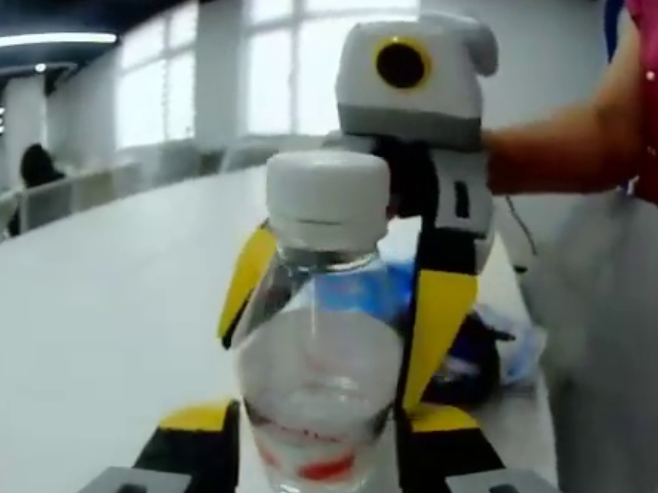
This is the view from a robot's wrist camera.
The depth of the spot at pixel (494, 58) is 132 mm.
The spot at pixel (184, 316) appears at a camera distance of 312 mm.
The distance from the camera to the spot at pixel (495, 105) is 2029 mm.
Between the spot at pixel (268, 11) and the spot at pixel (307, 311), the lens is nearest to the spot at pixel (307, 311).
